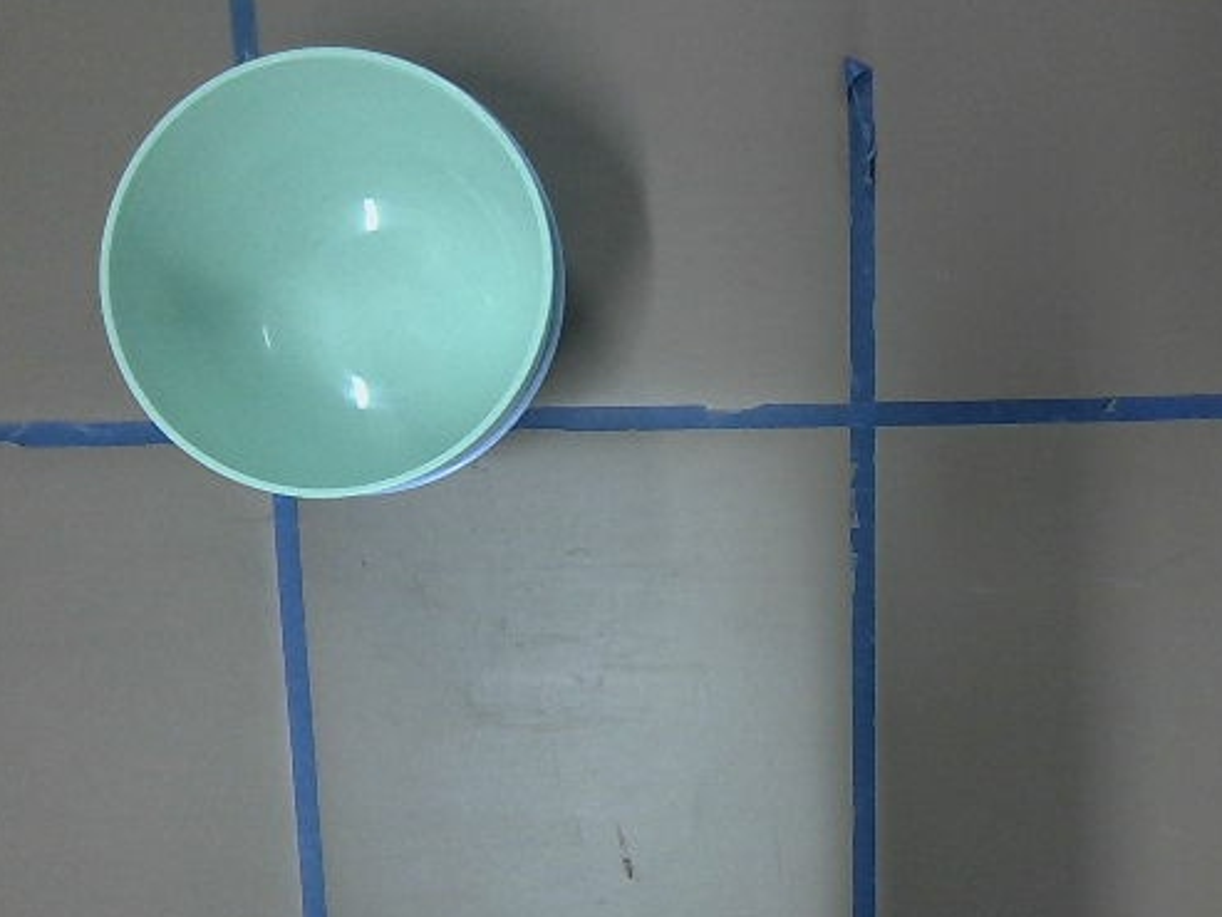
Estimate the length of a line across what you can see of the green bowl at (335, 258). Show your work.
True span ≈ 14.9 cm
Edges: (330, 48), (330, 494)
Apparent span = 494 - 48 = 446 px
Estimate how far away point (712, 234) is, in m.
0.456
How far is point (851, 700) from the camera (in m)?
0.483
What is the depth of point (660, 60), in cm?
44.6
